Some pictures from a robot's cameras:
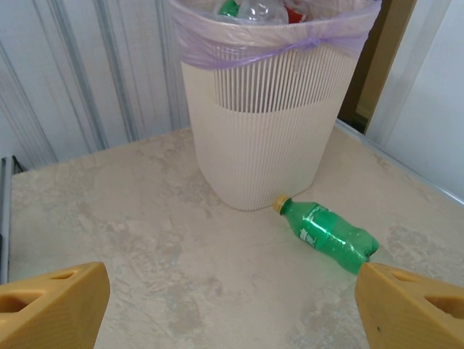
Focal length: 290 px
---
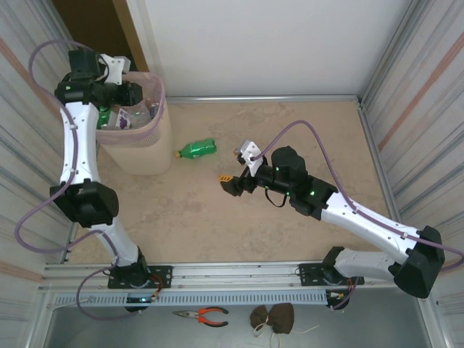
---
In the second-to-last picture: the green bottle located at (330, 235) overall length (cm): 15.5
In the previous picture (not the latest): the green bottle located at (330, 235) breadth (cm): 5.7
